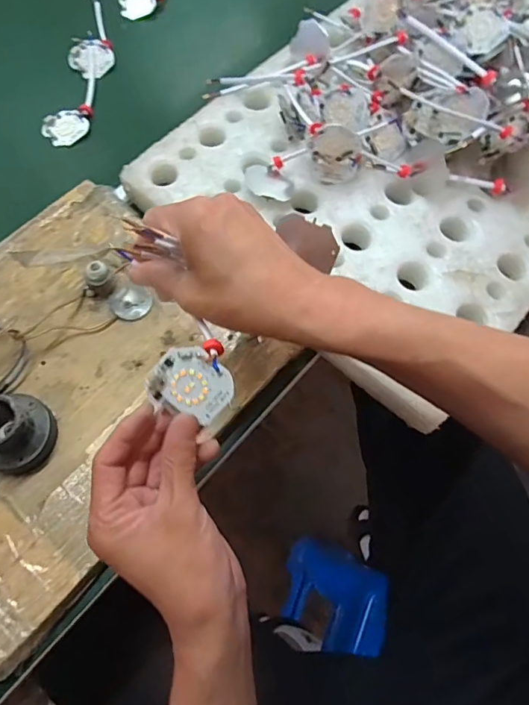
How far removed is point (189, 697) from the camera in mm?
278

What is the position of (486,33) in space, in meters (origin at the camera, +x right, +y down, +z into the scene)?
(0.220, -0.320, 0.490)

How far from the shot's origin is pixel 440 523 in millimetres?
529

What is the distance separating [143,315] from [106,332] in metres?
0.036

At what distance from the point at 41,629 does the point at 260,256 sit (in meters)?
0.296

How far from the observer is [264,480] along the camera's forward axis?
3.701 feet

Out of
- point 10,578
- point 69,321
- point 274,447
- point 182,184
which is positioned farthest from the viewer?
point 274,447

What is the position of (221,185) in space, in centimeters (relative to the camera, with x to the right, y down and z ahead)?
(-4.3, -16.5, 46.5)

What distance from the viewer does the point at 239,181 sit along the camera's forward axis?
1.535 feet

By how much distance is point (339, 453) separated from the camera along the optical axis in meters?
1.131

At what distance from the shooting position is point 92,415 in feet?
1.259

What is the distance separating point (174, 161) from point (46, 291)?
0.180 metres

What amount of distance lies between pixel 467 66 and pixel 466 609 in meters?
0.531

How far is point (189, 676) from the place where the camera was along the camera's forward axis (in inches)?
10.96

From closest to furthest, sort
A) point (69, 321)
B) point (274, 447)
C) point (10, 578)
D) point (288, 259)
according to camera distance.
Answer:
point (288, 259) < point (10, 578) < point (69, 321) < point (274, 447)

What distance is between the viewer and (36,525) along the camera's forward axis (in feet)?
1.142

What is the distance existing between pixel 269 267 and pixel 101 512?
0.573 ft

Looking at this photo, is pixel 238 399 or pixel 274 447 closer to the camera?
pixel 238 399

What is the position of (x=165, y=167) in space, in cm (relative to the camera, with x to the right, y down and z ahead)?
(-9.9, -18.5, 46.6)

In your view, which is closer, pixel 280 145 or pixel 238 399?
pixel 238 399

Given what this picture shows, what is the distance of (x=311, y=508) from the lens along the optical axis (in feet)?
3.713

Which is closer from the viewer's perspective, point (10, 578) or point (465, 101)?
point (10, 578)

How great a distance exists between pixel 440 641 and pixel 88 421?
40.5 centimetres
